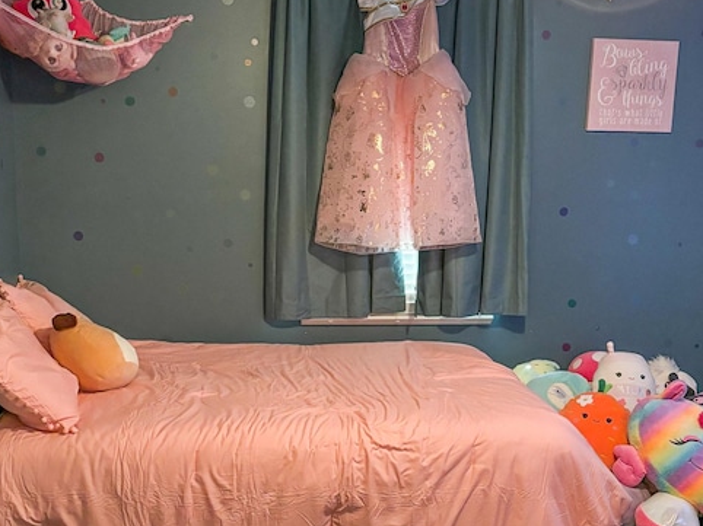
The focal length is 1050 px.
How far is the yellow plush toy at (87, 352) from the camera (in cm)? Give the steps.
Edges: (46, 336), (135, 378)
Real span ≈ 32.3 cm
Span in pixels = sqrt((135 - 46)^2 + (378 - 336)^2) = 98 px
Distance = focal length * real span / span in pixels = 1050 * 32.3 / 98 = 346.1 cm
